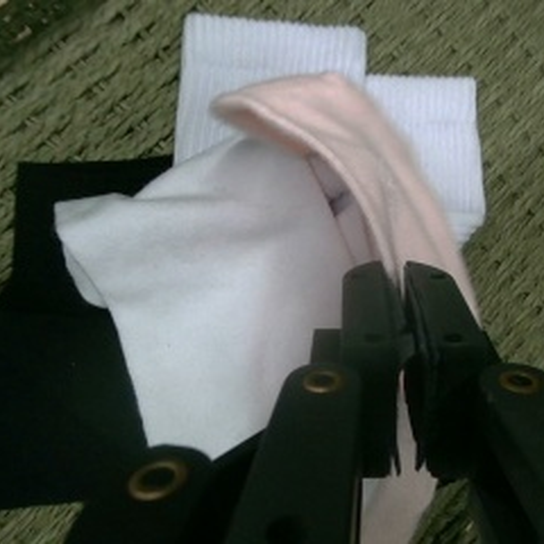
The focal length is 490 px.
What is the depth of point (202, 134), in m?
0.181
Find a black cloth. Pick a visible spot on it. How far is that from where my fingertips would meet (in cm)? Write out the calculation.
Where the fingertips would meet: pixel (389, 304), depth ≈ 11.4 cm
Black cloth: pixel (5, 425), depth ≈ 15.8 cm
Forward = object depth - fingertip depth = 15.8 - 11.4 = 4.4 cm
Right of the fingertips ≈ -12.0 cm
Down from the fingertips ≈ 4.2 cm
Total distance = √(forward² + right² + down²) = √(4.4² + (-12.0)² + 4.2²) = 13.5 cm
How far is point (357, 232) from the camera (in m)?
0.167
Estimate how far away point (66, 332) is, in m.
0.154
